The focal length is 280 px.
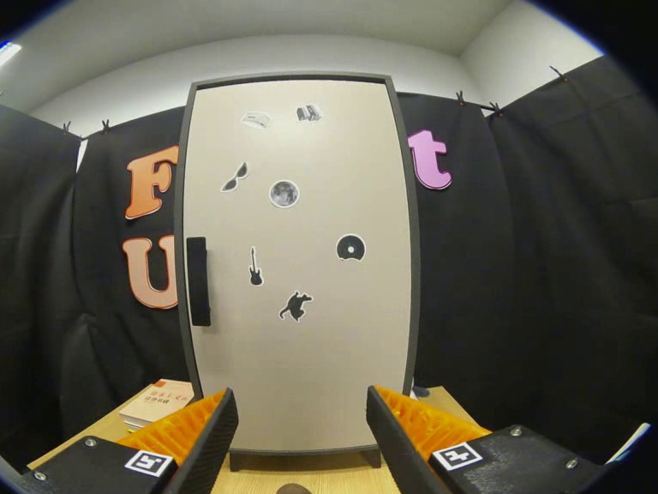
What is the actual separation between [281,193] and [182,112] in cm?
106.3

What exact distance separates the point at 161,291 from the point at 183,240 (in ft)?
2.42

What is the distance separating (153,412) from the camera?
1.597ft

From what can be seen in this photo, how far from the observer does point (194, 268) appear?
36.4 centimetres

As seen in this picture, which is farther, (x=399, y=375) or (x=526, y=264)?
(x=526, y=264)

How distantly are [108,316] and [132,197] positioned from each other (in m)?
0.63

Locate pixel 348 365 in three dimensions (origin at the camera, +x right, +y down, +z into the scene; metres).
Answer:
(0.035, 0.213, 0.406)

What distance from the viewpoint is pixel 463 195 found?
99.6 cm

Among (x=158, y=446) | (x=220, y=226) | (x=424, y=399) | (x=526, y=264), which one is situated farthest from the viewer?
(x=526, y=264)

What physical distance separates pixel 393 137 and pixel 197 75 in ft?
4.27

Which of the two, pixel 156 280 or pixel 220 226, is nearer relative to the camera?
pixel 220 226

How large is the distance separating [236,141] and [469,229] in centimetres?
90.0

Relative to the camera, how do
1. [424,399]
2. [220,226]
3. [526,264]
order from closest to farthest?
[220,226] → [424,399] → [526,264]

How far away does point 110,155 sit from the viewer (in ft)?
3.31

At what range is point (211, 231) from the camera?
1.313 feet

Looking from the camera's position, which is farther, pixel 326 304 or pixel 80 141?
pixel 80 141

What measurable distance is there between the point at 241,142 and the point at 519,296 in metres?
1.13

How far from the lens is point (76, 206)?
963 mm

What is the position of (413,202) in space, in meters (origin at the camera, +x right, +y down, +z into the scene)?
(0.135, -0.082, 0.431)

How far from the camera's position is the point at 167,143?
1.01 meters

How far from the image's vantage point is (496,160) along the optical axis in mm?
1000

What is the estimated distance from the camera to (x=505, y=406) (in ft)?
2.89

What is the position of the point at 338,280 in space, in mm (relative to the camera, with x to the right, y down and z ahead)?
(15, 57, 413)
